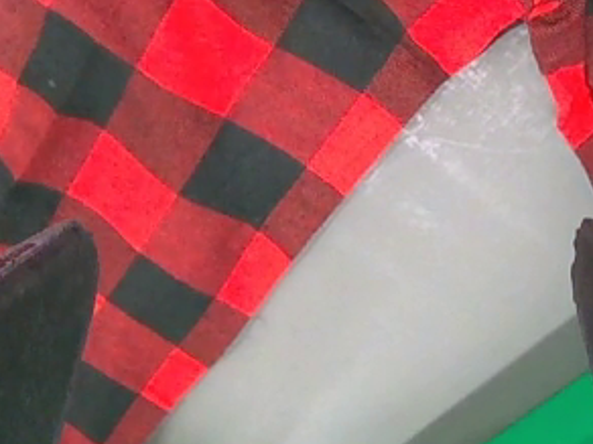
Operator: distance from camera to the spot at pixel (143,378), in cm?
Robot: I'd estimate 39.5 cm.
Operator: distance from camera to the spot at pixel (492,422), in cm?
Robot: I'd estimate 38.1 cm.
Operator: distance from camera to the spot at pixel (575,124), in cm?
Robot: I'd estimate 27.7 cm.
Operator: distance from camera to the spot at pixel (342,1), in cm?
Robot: I'd estimate 27.2 cm.
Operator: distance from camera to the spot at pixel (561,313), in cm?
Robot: I'd estimate 33.8 cm.
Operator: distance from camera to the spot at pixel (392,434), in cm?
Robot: I'd estimate 39.6 cm.
